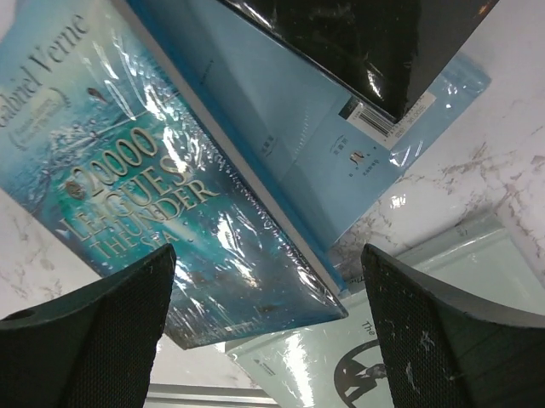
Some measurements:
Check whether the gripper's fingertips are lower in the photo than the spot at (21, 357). no
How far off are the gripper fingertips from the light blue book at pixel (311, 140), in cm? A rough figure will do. approx. 7 centimeters
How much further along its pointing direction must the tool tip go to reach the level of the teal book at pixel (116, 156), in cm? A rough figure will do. approx. 4 centimeters
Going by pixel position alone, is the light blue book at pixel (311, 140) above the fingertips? yes
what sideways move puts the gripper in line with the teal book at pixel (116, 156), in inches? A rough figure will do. left: 3 inches
